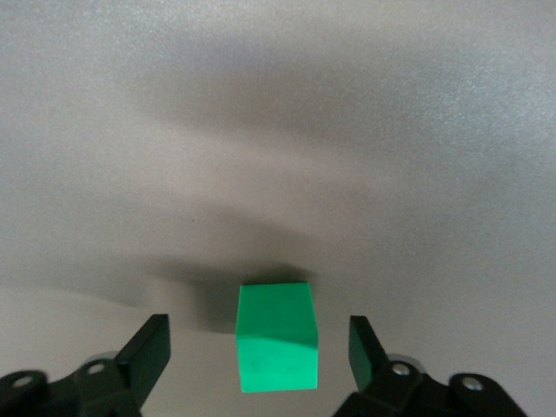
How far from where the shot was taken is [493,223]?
157 millimetres

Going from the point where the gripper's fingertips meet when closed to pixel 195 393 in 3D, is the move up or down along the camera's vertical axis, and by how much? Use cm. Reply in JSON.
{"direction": "down", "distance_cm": 4.8}

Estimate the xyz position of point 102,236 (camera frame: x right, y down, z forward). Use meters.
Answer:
(-0.082, 0.011, 0.155)

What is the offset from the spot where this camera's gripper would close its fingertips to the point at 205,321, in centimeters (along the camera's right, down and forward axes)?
(-2.9, -0.4, 1.5)

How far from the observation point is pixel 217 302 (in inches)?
6.84

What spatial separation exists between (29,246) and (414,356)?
0.211 m

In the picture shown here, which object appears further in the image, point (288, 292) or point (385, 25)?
point (288, 292)

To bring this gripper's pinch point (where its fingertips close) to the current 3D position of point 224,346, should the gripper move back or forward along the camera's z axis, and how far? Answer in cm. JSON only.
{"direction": "forward", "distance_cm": 2.3}

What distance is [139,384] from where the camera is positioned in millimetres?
121

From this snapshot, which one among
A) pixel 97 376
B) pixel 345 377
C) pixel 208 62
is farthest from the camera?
pixel 345 377

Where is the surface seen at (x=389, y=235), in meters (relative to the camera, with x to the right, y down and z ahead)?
(0.052, 0.011, 0.158)

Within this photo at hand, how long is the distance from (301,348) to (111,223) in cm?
10.1

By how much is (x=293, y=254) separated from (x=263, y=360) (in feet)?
0.162

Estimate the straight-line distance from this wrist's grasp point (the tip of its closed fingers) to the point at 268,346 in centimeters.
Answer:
2.3

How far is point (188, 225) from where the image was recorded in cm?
15.4

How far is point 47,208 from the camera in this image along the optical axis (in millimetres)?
148

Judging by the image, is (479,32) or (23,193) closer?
(479,32)

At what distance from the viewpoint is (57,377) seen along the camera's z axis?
194mm

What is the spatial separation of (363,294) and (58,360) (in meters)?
0.174

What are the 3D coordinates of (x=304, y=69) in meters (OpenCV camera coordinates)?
(0.009, -0.054, 0.126)

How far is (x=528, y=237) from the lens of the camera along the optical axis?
16.0 cm

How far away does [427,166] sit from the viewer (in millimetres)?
144

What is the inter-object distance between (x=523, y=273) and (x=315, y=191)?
0.385ft

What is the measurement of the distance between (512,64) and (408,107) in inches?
1.60

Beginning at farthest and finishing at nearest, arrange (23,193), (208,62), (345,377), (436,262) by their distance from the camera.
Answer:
1. (345,377)
2. (436,262)
3. (23,193)
4. (208,62)

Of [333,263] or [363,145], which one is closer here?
[363,145]

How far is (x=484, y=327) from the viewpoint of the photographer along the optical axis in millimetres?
185
